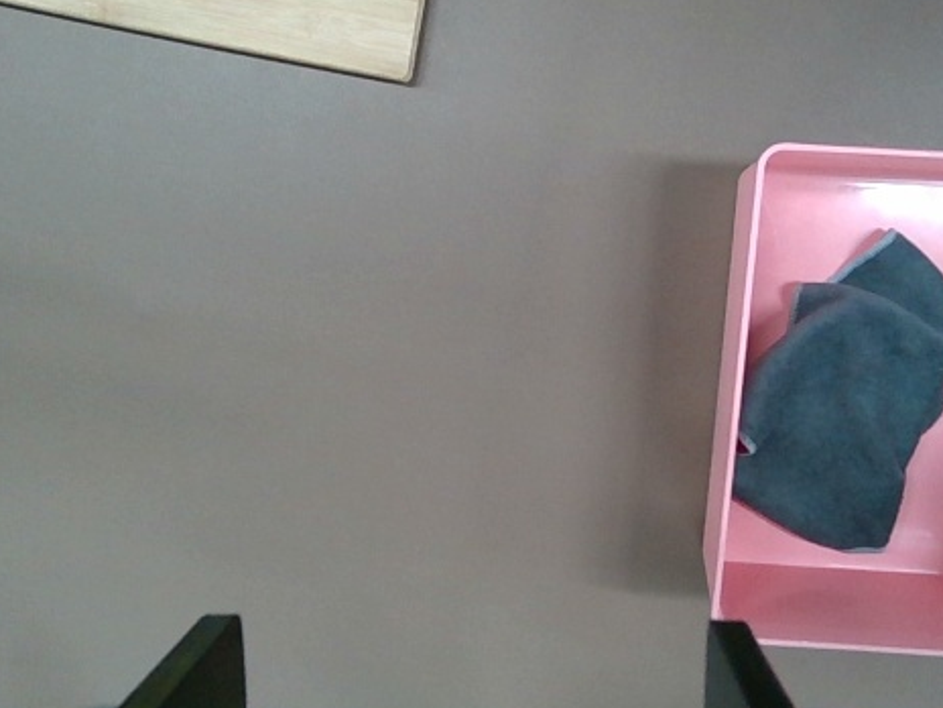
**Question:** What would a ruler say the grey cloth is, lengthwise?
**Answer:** 22.7 cm

